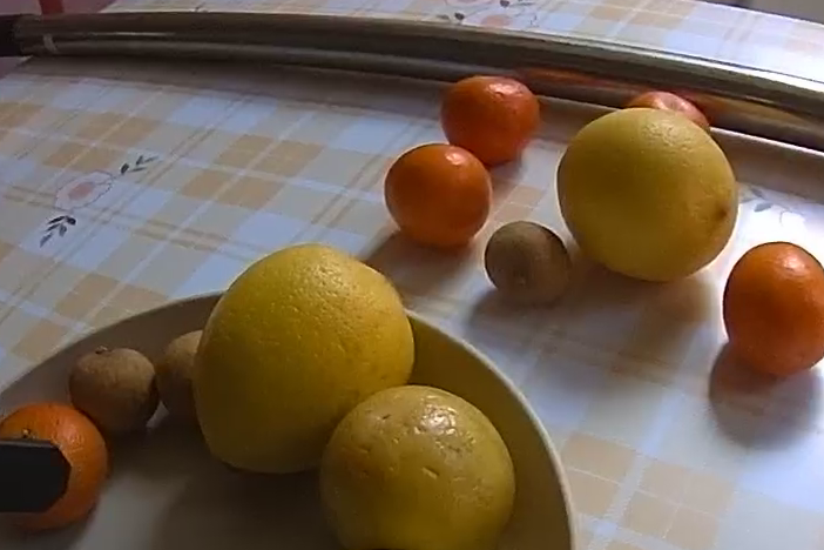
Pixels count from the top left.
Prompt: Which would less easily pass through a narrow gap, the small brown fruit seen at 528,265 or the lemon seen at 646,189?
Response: the lemon

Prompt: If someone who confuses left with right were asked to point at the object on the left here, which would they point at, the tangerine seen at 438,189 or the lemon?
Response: the lemon

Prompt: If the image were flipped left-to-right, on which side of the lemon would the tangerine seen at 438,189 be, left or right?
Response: right

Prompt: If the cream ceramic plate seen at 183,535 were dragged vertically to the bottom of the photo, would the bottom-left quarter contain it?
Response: yes

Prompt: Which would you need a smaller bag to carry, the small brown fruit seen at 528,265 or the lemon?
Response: the small brown fruit

